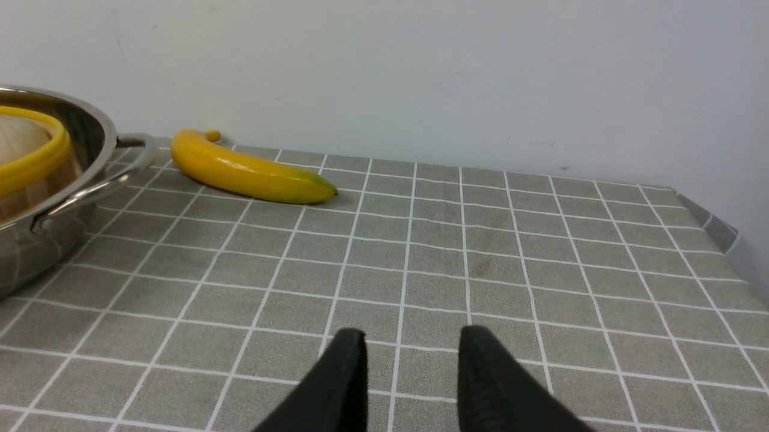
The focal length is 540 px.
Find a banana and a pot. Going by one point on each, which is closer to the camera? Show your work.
Banana: at (238, 173), depth ≈ 49.1 cm
Pot: at (41, 234), depth ≈ 34.9 cm
Depths: 34.9 < 49.1
Closer: pot
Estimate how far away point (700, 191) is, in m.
0.604
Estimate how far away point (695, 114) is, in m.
0.554
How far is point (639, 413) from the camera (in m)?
0.322
